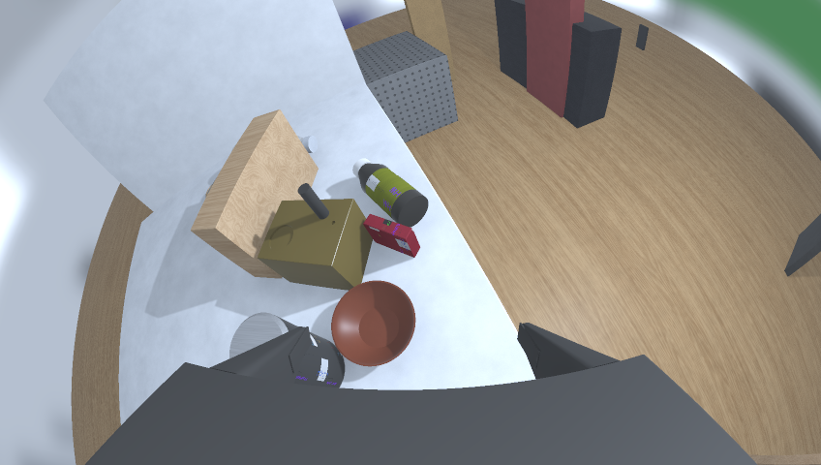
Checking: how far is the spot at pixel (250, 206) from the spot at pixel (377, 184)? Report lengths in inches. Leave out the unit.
6.4
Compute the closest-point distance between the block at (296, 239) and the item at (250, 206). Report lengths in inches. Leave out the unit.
0.6
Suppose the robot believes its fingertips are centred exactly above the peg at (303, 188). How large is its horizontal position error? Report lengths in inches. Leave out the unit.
8.0
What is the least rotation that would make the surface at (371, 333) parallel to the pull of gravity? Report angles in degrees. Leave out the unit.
90
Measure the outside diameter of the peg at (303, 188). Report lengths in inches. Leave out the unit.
0.5
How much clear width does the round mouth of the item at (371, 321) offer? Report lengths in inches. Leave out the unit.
3.6
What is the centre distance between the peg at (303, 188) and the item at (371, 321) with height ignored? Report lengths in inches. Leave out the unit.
4.8
